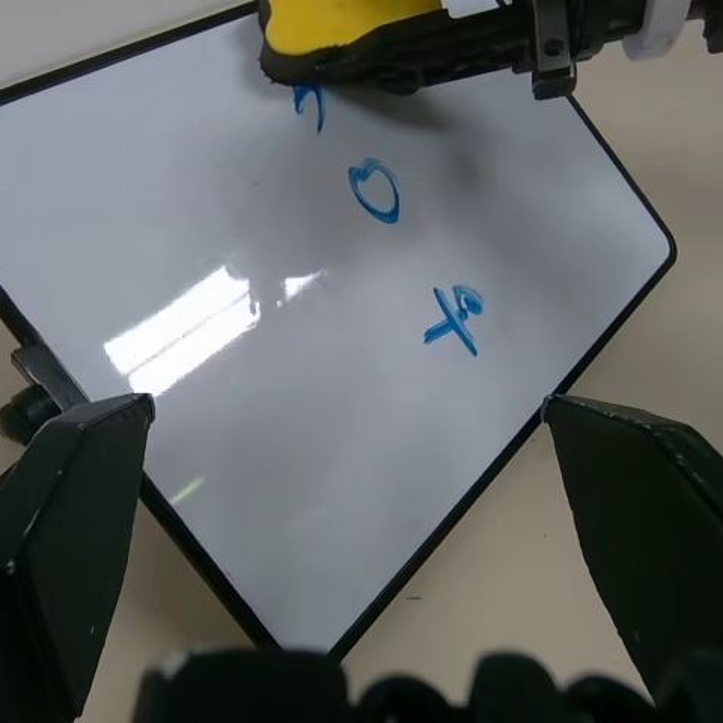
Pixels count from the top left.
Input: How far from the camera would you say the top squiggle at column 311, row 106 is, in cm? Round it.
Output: Approx. 21 cm.
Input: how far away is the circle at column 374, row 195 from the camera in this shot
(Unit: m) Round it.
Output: Approx. 0.22 m.
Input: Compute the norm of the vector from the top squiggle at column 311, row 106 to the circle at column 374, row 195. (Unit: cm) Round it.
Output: Approx. 4 cm.
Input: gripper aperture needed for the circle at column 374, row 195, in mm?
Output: Approx. 26 mm.
